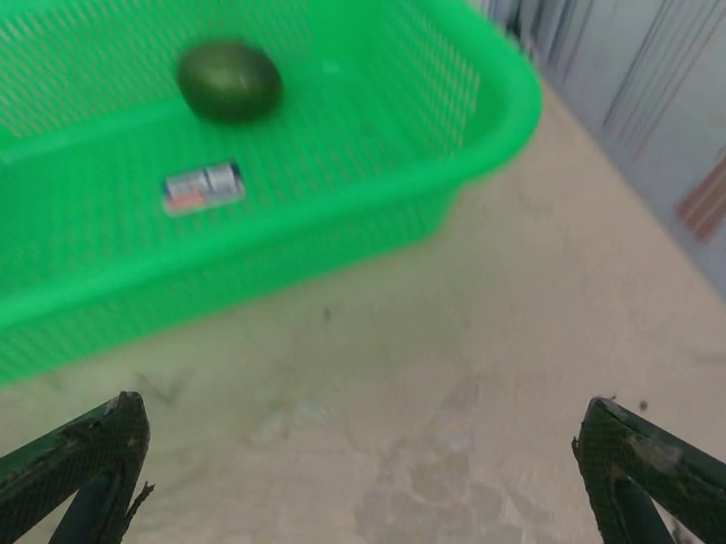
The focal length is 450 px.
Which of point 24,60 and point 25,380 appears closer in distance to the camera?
point 25,380

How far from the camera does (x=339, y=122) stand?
1.117ft

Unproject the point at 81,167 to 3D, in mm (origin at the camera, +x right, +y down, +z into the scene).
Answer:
(-210, -77, 333)

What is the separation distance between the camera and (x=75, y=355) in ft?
0.77

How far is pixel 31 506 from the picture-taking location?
0.06 meters

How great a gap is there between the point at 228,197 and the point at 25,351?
0.482ft

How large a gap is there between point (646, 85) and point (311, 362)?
1.058 feet

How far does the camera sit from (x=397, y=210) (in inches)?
8.86

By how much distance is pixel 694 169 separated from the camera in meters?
0.31

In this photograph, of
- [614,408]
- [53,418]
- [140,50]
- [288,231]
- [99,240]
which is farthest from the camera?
[140,50]

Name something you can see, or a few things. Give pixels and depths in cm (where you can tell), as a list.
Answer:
- green basket (488, 136)
- label (202, 186): 31.2 cm

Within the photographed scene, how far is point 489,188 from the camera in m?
0.30

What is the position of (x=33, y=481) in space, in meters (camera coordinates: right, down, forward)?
(-0.046, 0.030, 0.062)

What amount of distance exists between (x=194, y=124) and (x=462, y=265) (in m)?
0.23

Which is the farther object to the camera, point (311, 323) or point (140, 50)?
point (140, 50)

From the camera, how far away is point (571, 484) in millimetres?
203

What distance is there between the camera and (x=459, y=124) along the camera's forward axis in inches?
10.38

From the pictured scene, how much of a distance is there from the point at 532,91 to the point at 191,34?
0.26m
